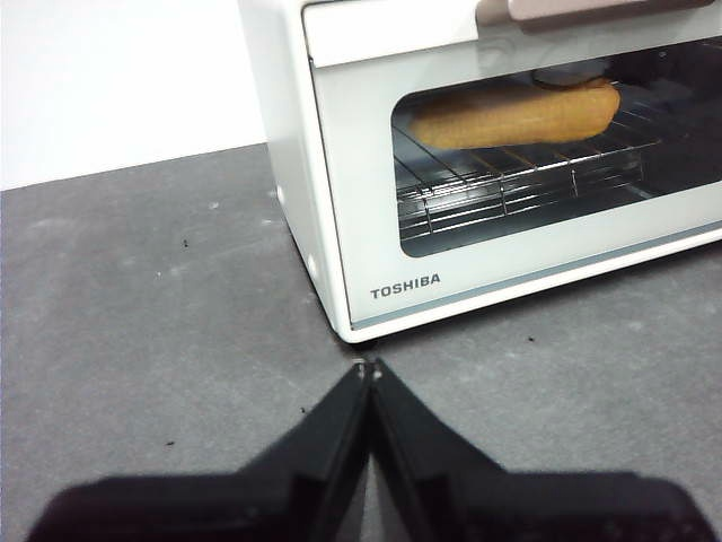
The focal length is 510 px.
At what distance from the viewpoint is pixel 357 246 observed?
261 mm

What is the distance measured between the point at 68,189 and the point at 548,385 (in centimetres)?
59.2

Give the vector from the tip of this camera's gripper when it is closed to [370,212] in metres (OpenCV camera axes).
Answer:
(0.000, -0.059, 0.130)

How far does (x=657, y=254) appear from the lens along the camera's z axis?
0.328 m

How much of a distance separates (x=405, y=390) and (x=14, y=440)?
278 millimetres

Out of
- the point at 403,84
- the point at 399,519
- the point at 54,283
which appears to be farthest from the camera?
the point at 54,283

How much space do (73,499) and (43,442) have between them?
0.280m

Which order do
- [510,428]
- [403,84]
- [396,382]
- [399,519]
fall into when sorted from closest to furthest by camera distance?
1. [399,519]
2. [396,382]
3. [403,84]
4. [510,428]

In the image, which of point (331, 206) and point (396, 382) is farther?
point (331, 206)

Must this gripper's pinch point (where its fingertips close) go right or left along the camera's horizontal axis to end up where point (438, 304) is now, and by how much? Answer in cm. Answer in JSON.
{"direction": "right", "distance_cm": 3.9}

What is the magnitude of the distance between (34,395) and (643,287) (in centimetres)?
39.6

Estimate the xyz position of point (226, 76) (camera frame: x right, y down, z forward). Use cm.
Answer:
(-18.0, -24.5, 64.4)

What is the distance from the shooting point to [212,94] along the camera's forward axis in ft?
2.137

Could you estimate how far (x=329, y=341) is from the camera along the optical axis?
0.330 meters

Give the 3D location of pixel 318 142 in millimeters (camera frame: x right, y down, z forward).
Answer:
(-23, -57, 228)

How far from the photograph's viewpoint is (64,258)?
1.534 feet

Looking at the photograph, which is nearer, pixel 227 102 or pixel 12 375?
pixel 12 375

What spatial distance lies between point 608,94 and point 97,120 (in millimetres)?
578

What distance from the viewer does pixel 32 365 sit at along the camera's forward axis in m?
0.340

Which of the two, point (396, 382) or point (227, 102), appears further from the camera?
point (227, 102)

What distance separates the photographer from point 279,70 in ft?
0.807

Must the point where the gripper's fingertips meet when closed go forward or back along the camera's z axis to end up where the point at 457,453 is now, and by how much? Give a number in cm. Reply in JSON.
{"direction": "back", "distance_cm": 4.0}

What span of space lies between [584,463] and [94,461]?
245mm

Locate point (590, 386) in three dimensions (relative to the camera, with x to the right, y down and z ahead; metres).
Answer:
(0.119, 0.062, 0.276)

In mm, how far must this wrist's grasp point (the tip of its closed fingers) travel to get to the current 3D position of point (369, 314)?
162

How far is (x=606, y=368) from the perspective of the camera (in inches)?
11.29

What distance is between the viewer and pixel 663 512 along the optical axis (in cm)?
5.1
